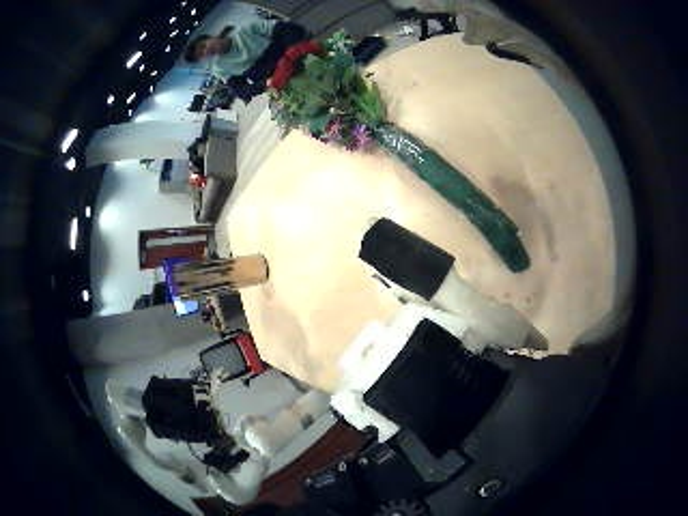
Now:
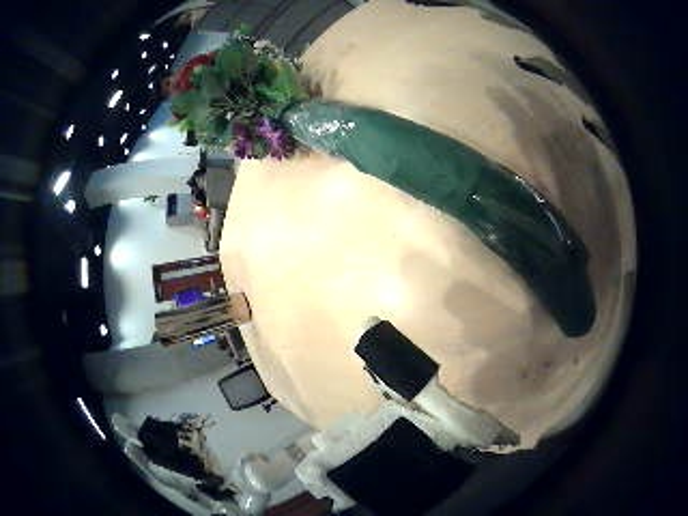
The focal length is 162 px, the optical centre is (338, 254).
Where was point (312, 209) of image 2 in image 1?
[370, 191]
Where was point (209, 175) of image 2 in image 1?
[210, 143]
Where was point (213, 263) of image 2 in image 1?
[201, 233]
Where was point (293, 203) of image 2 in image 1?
[351, 183]
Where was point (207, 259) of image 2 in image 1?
[195, 229]
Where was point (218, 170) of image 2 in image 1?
[219, 140]
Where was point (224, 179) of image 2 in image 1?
[227, 149]
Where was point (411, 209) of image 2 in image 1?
[437, 203]
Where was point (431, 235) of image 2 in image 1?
[445, 217]
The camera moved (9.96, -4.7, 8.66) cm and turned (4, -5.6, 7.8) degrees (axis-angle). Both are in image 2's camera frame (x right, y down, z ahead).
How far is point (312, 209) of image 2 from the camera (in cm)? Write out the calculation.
Match in image 1: (370, 191)
Lens distortion: small
Corrected for the turn = (370, 191) rotated by (-4, 5.6, -7.8) degrees = (378, 198)
Shift in x = 378 - 312 = 66 px
Pixels from centre = 378 - 338 = 40 px
Depth = (focal length * move right - pixels from centre * move ahead) / shift = (162 * 9.96 - 40 * 8.66) / 66 = (1613.52 - 346.4) / 66 = 1267.12 / 66 = 19.2 cm
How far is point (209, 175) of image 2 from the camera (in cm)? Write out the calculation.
Match in image 1: (210, 143)
Lens distortion: too large to triangulate
Depth ≈ 230.4 cm
